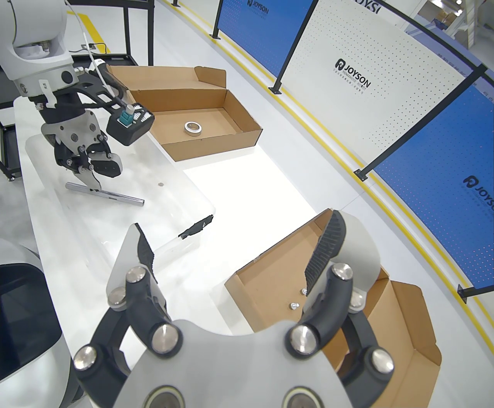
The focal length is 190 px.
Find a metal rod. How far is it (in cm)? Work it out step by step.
Pixel: (71, 186)
Edges: (65, 185), (144, 203)
Span in pixels = sqrt((144 - 65)^2 + (203 - 185)^2) = 81 px
True span: about 15.4 cm
Distance from the camera = focal length * true span / span in pixels = 190 * 15.4 / 81 = 36.1 cm
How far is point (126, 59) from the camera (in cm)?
85.4
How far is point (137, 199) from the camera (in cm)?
38.6
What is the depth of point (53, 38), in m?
0.209
